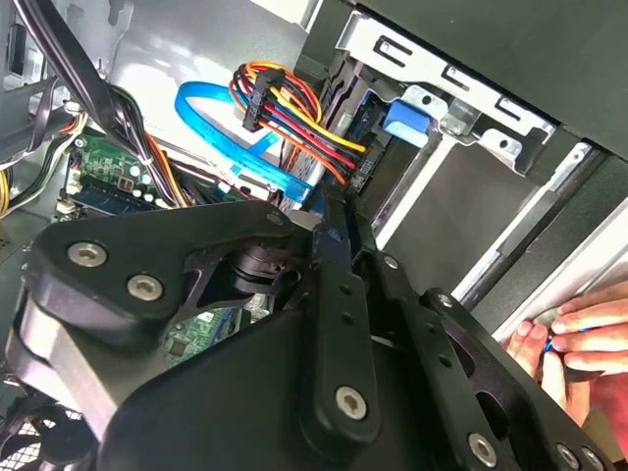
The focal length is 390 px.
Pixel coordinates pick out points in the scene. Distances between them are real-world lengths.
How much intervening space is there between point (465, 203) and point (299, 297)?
6.45 inches

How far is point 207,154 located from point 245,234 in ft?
0.769

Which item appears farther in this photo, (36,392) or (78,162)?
(36,392)

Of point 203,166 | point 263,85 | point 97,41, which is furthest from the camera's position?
point 203,166

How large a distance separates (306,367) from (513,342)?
0.414m

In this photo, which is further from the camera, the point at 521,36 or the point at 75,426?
the point at 75,426

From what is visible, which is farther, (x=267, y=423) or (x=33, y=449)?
(x=33, y=449)

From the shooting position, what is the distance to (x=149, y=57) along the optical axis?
0.275 meters

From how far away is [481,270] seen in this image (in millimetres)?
167

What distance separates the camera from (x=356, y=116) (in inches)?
6.06

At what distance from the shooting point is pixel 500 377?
95mm

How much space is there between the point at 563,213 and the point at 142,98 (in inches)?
11.02

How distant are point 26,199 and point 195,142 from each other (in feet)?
0.455

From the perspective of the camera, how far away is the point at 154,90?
0.940 feet

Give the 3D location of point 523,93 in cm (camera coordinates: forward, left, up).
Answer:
(12.5, -6.8, 4.5)

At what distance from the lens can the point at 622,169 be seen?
0.452 ft

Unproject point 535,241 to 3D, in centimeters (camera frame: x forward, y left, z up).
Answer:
(15.3, -8.8, -0.3)

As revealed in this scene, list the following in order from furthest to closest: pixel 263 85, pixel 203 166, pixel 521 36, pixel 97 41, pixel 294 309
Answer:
1. pixel 203 166
2. pixel 97 41
3. pixel 263 85
4. pixel 521 36
5. pixel 294 309

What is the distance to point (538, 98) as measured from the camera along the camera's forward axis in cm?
12.5

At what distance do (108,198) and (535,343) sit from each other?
0.421 metres

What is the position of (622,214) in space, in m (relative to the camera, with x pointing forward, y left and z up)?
(0.350, -0.283, 0.018)

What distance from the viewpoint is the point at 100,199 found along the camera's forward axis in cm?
29.1

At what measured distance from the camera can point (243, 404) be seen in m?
0.062
